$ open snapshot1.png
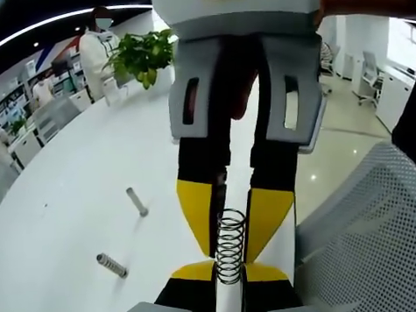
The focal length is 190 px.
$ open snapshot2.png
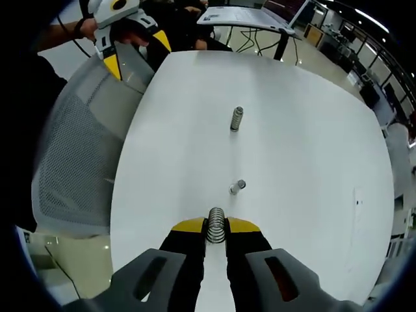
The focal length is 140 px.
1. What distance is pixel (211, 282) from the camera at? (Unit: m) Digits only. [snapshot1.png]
0.073
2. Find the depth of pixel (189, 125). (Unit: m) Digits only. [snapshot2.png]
0.256
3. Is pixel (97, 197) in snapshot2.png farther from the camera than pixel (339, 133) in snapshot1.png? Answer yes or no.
no
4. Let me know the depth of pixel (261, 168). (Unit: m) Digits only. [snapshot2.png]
0.229
